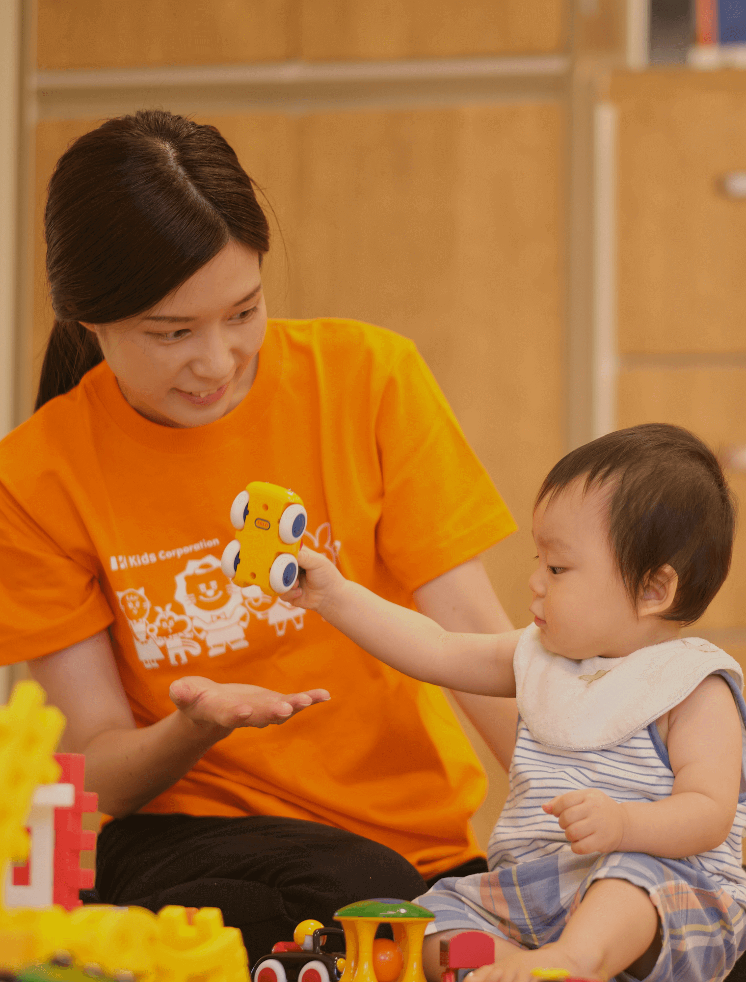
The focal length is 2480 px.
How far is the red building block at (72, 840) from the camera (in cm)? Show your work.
Edges: (76, 753), (74, 908)
True span: about 9.9 cm
Apparent span = sqrt((76 - 74)^2 + (908 - 753)^2) = 155 px
Depth = focal length * true span / apparent span = 2480 * 9.9 / 155 = 158.4 cm
